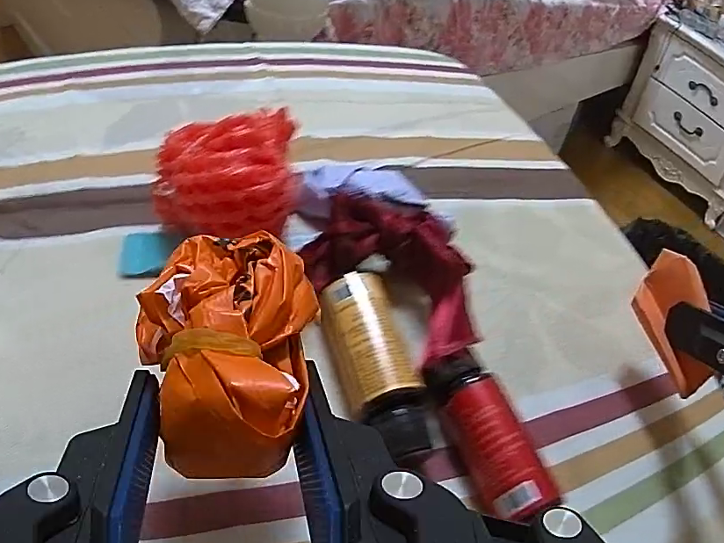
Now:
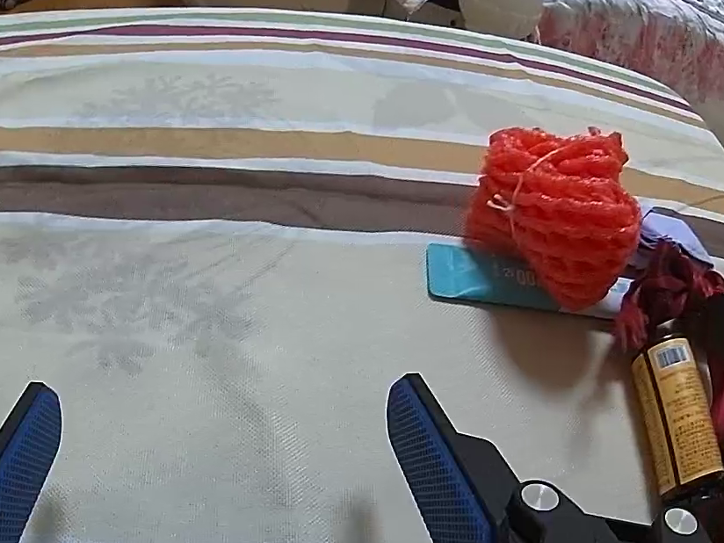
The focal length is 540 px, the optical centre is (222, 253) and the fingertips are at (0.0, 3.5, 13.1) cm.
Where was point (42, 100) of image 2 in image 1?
out of view
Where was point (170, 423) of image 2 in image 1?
out of view
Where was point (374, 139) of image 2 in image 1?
[99, 157]
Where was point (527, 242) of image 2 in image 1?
[187, 217]
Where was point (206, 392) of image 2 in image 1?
out of view
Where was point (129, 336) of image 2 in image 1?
out of view
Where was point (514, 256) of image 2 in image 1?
[197, 231]
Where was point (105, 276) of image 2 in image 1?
out of view
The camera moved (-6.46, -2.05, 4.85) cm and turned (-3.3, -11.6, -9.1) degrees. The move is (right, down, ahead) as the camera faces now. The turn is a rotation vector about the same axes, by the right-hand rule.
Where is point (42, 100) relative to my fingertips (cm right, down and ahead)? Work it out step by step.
In image 1: out of view, so can't triangulate
Depth ≈ 24.8 cm
Right of the camera ≈ -8.9 cm
Down from the camera ≈ -7.5 cm
From the fingertips = (right, down, depth) - fingertips = (-8.9, -7.5, 24.8) - (0.0, 3.5, 13.1) = (-8.9, -11.0, 11.7) cm
Is that point where the fingertips would close? no
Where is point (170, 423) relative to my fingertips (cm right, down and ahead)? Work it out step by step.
In image 1: out of view, so can't triangulate
Depth ≈ 14.1 cm
Right of the camera ≈ -1.4 cm
Down from the camera ≈ 4.6 cm
From the fingertips = (right, down, depth) - fingertips = (-1.4, 4.6, 14.1) - (0.0, 3.5, 13.1) = (-1.4, 1.1, 1.0) cm
Is that point where the fingertips would close? maybe
